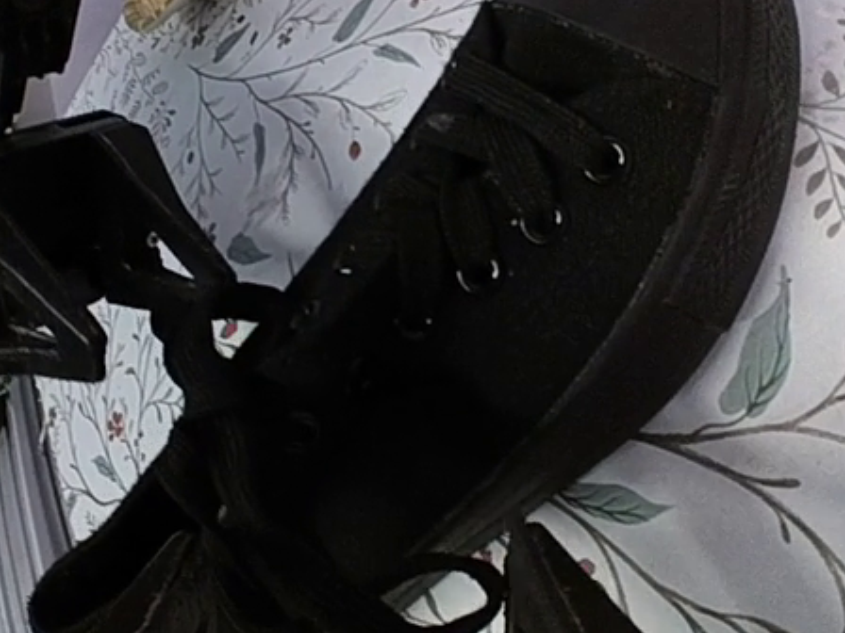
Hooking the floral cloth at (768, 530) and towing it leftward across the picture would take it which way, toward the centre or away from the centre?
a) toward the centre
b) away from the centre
a
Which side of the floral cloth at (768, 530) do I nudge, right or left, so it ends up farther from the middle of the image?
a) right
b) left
b
